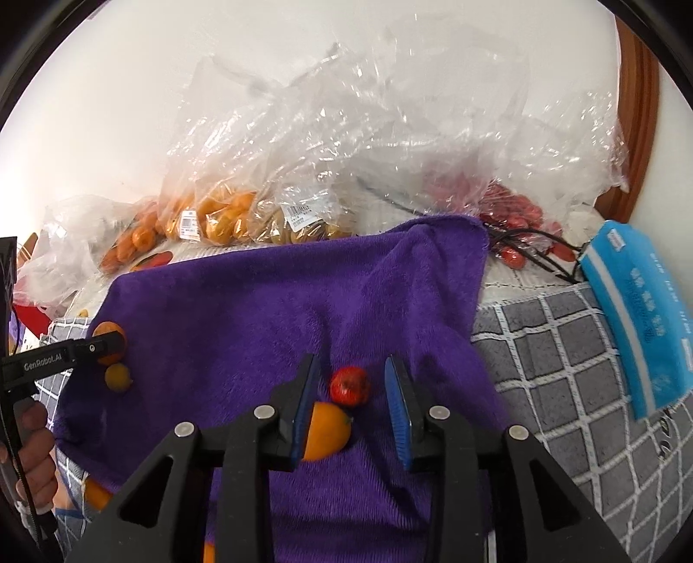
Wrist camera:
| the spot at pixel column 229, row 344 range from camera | 7.5 in |
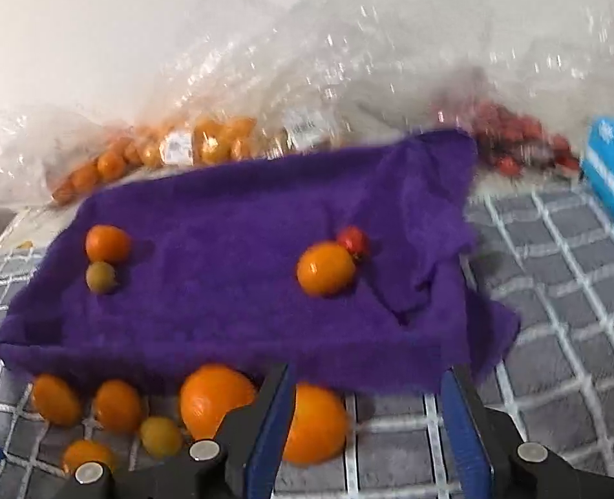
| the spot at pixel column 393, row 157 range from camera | 12.6 in |
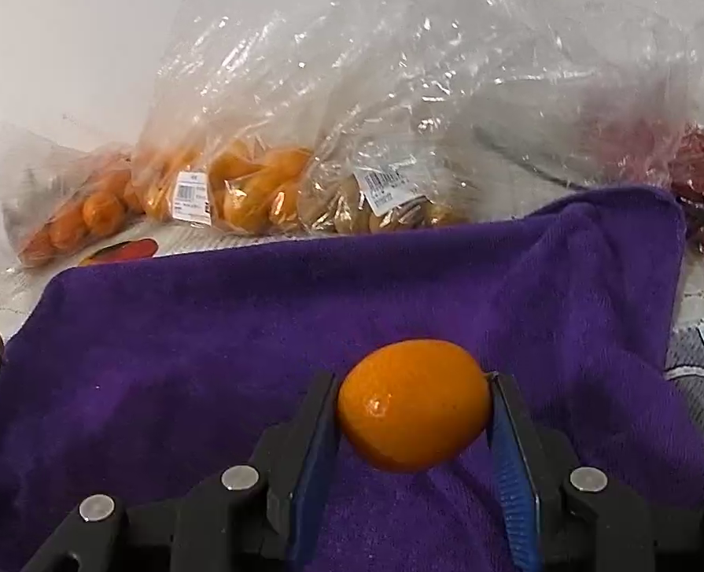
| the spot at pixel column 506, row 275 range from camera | 8.6 in |
